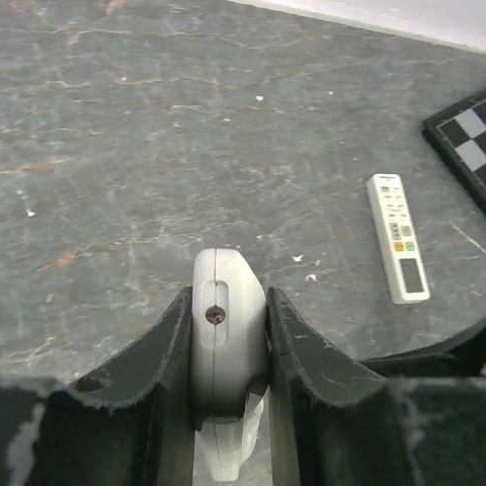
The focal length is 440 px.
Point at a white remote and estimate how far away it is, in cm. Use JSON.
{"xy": [397, 233], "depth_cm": 47.9}
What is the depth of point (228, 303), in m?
0.118
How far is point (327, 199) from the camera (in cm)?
49.6
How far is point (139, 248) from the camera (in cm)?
42.4
